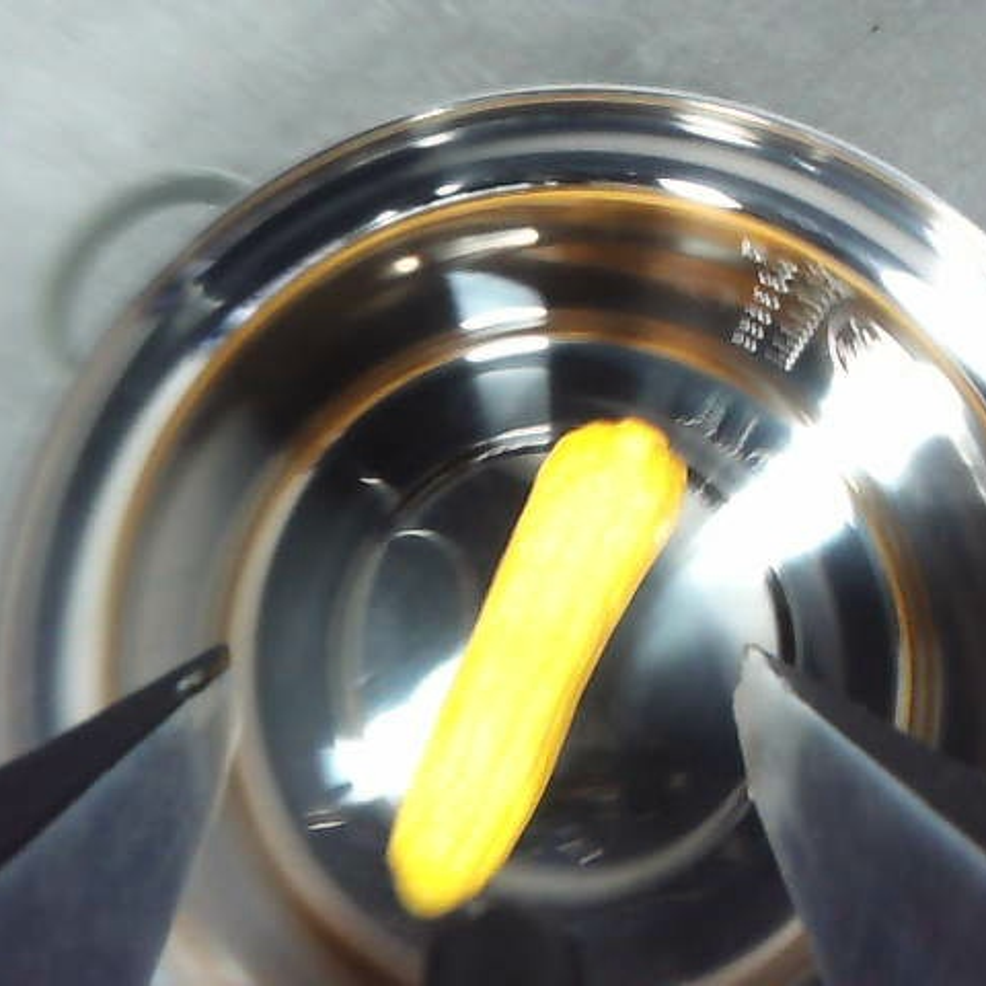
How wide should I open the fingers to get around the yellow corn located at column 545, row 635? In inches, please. 1.3in
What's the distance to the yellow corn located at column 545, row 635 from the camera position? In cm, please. 23.0cm
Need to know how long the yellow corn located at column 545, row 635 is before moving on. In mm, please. 137mm
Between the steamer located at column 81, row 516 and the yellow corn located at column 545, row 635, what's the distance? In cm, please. 11.0cm
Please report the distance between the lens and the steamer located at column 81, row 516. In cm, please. 19.7cm
